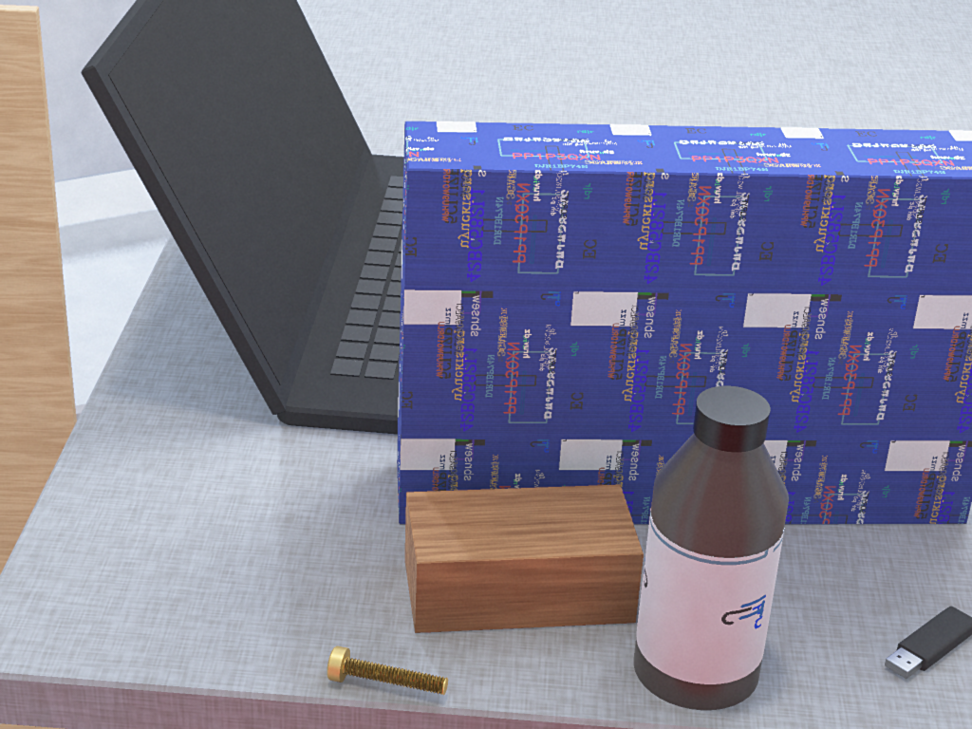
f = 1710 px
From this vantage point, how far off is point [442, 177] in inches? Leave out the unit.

29.7

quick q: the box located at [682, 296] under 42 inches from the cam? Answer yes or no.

yes

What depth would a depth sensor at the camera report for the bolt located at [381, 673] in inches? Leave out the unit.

29.2

